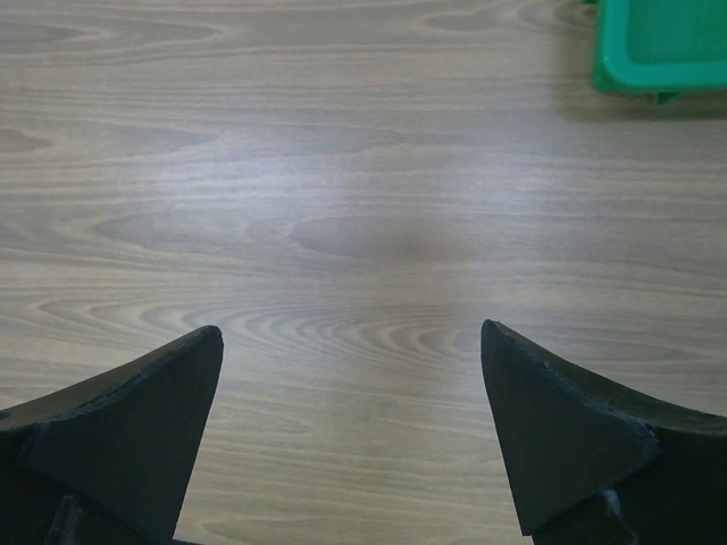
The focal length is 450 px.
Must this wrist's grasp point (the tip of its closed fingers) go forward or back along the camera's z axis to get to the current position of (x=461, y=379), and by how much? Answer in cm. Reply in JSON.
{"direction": "forward", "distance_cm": 16.2}

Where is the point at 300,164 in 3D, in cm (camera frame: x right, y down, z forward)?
(-4.5, -7.8, 31.3)

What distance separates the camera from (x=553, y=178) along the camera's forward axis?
287mm

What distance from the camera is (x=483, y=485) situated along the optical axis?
31.8 cm

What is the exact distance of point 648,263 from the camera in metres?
0.284

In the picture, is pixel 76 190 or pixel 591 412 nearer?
pixel 591 412

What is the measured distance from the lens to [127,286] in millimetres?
344

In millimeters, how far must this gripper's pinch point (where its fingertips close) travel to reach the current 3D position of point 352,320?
171

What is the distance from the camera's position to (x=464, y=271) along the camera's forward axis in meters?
0.303

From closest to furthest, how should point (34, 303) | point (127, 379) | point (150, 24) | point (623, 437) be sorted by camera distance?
point (623, 437), point (127, 379), point (150, 24), point (34, 303)

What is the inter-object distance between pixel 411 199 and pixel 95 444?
0.251 m

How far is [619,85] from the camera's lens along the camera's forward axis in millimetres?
225

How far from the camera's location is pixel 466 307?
30.5cm

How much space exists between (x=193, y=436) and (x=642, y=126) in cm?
30.0

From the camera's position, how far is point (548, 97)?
11.12 inches

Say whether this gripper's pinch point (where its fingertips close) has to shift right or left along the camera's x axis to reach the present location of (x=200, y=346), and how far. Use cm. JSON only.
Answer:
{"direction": "left", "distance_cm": 4.3}

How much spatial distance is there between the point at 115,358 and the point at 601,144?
0.384m

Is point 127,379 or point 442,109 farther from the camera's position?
point 442,109

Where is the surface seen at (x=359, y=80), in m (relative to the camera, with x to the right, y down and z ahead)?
(-0.004, -0.131, 0.300)

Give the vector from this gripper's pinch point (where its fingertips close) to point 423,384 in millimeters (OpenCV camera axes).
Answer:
(46, 57, 167)

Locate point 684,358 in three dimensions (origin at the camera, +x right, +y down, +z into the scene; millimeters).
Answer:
(206, 53, 287)

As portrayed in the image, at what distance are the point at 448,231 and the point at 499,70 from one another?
0.107 metres

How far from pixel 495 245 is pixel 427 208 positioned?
5.2 centimetres

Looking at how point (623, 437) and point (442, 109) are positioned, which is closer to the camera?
point (623, 437)

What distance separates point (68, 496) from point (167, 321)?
28.8 centimetres

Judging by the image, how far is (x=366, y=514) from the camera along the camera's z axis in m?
0.334

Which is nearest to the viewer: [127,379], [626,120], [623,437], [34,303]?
[623,437]
